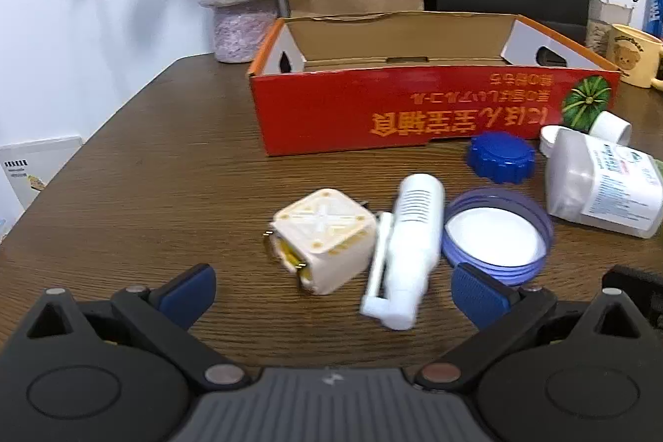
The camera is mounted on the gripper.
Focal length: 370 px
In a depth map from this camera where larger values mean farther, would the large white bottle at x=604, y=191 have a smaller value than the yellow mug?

yes

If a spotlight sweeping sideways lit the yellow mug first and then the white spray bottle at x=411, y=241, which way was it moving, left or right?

left

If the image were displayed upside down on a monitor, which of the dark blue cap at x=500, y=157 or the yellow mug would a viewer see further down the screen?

the yellow mug

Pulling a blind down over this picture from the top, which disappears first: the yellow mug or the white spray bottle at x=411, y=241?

the yellow mug

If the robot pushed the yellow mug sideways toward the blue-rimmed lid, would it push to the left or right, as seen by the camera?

left

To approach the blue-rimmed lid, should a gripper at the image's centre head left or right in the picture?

right

